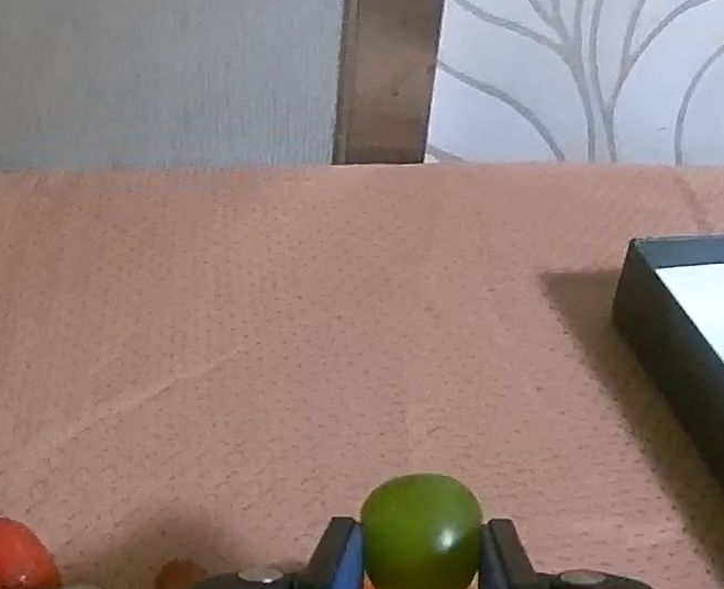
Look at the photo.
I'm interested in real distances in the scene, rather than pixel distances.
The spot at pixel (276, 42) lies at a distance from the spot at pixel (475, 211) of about 6.3 in.
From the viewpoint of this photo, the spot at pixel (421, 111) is 20.0 in away.
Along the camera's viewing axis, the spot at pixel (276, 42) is 18.7 in out.
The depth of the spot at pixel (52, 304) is 13.6 in.
